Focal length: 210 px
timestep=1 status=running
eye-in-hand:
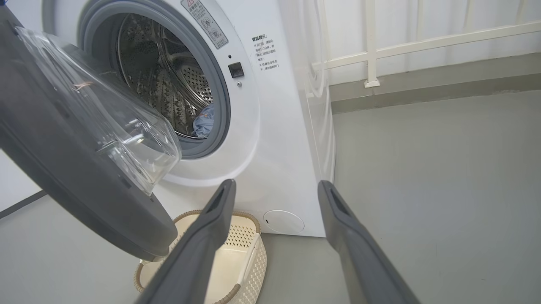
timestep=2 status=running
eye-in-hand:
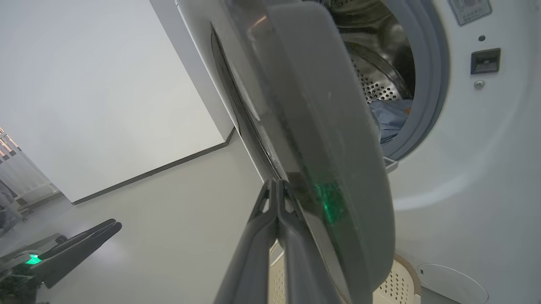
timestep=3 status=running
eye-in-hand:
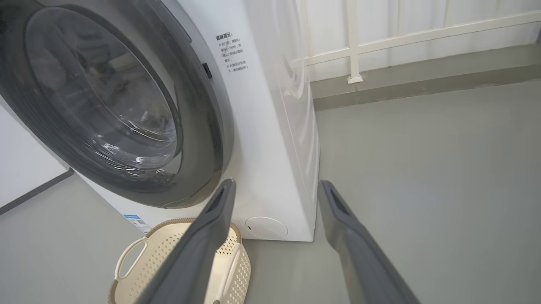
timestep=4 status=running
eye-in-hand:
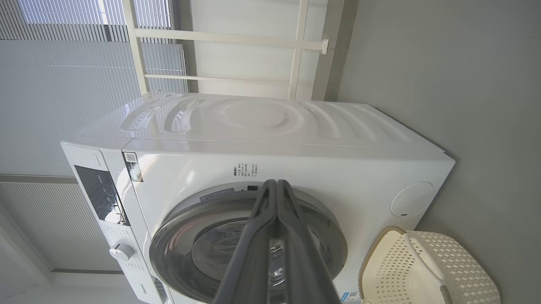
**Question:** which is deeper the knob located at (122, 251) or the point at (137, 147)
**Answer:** the knob located at (122, 251)

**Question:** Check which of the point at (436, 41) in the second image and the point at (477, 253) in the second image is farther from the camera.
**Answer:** the point at (477, 253) in the second image

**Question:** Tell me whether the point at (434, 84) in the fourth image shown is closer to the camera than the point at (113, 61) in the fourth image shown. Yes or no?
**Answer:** yes

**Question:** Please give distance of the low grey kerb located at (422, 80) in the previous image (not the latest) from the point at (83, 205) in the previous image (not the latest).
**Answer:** 1.698 metres

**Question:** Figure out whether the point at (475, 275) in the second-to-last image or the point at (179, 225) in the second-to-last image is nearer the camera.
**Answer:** the point at (475, 275) in the second-to-last image

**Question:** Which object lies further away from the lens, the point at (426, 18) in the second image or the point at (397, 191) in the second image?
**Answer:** the point at (397, 191) in the second image

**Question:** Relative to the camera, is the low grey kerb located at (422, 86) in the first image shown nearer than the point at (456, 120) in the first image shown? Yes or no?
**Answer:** no

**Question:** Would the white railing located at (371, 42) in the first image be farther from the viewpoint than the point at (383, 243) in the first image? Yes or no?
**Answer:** yes

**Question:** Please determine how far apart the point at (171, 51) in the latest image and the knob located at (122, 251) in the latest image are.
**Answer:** 0.948 metres

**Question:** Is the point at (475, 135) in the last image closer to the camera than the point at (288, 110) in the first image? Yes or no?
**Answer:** no

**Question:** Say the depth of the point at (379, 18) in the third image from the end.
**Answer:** 0.466 metres

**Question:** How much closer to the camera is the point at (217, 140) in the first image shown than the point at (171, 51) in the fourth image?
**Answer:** 0.595 metres

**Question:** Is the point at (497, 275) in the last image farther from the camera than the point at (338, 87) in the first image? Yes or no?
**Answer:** no

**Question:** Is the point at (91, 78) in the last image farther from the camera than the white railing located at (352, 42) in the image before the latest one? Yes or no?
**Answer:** yes

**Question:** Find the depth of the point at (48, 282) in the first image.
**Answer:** 0.665 metres

